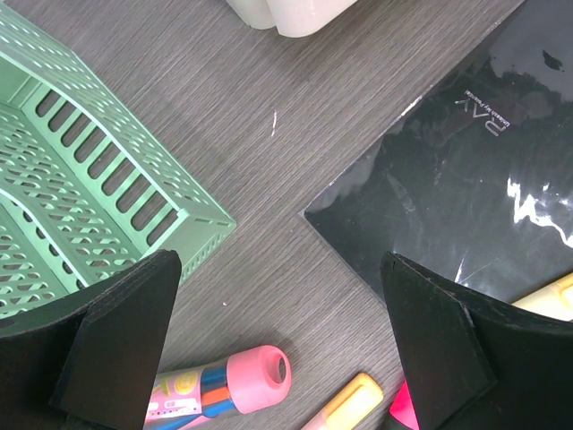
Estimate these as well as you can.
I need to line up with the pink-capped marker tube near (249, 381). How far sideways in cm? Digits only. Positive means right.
-2.3

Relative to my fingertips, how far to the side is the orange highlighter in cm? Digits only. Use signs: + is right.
+5.8

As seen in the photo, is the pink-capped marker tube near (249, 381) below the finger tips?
yes

